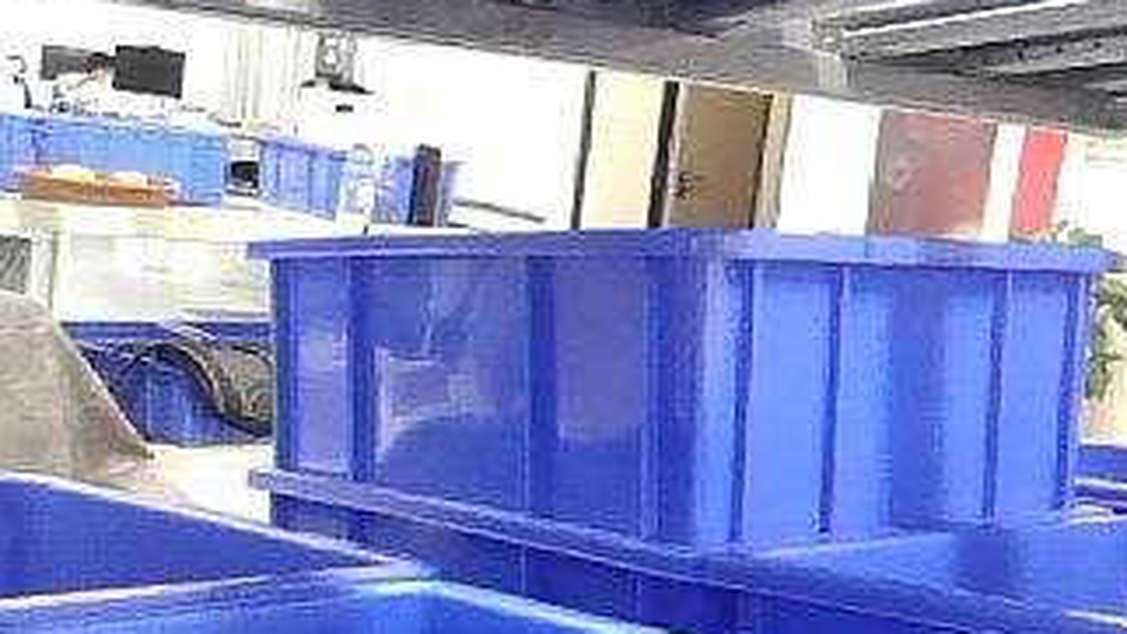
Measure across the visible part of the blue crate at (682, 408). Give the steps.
Physical span ≈ 14.8 cm
Endpoints: (682, 232), (682, 544)
Span in pixels = 544 − 232 = 312 px
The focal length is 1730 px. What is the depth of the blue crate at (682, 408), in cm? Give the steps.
Depth = focal length × physical span / span in pixels = 1730 × 14.8 / 312 = 82.1 cm
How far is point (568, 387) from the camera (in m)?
0.88
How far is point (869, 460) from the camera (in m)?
0.89
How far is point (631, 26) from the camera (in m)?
1.22
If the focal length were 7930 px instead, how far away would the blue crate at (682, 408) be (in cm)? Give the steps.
Depth = focal length × physical span / span in pixels = 7930 × 14.8 / 312 = 376.2 cm
